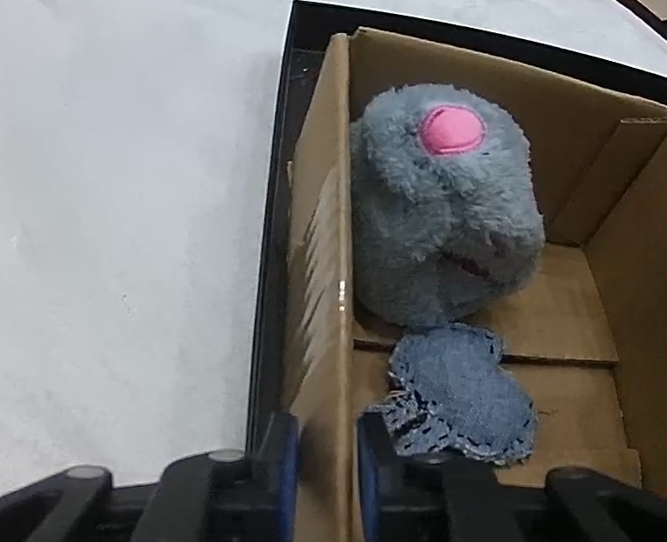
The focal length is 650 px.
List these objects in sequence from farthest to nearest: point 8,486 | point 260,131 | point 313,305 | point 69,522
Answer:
point 260,131, point 8,486, point 313,305, point 69,522

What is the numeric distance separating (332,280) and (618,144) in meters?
0.168

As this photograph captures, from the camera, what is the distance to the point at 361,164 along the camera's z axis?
0.213m

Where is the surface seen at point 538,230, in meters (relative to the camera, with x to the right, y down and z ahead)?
(0.073, -0.014, 0.222)

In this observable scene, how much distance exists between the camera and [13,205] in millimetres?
285

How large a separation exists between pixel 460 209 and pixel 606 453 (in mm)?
129

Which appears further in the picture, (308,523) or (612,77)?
(612,77)

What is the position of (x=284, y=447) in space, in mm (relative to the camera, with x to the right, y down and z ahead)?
(-9, 33, 117)

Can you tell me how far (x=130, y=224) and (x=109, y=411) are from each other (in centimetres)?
9.4

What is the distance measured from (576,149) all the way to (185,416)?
197mm

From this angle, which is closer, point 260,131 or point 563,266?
point 563,266

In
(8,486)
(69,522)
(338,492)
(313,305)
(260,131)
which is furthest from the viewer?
(260,131)

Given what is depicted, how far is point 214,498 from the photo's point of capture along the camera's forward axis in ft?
0.304

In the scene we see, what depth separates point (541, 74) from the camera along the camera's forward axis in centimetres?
23.7

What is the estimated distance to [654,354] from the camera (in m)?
0.248

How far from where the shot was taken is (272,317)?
0.248 m

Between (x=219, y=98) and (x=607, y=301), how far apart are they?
23.4 cm

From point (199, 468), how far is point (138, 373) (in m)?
0.159

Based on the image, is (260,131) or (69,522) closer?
(69,522)

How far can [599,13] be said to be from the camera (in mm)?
498

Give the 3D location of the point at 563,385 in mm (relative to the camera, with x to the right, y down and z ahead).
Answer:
(100, 50, 265)

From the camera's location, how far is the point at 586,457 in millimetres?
247

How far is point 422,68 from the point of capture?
23.5 centimetres
